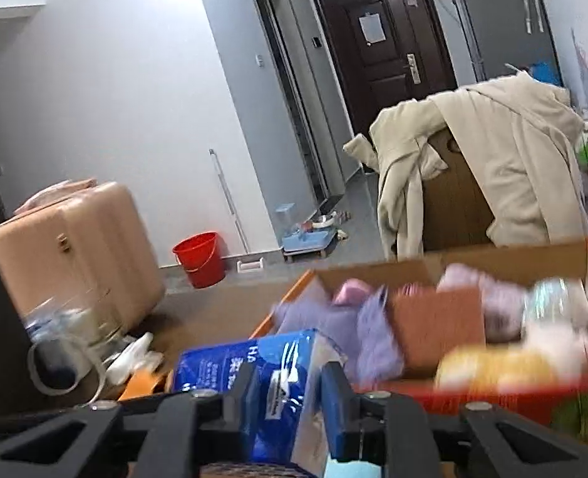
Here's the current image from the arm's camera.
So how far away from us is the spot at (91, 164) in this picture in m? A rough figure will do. 3.3 m
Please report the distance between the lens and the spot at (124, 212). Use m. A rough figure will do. 0.7 m
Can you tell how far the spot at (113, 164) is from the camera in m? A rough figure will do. 3.2 m
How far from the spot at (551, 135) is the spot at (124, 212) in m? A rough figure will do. 0.9 m
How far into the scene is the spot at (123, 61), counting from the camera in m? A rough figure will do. 2.9 m
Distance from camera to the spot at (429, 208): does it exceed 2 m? no
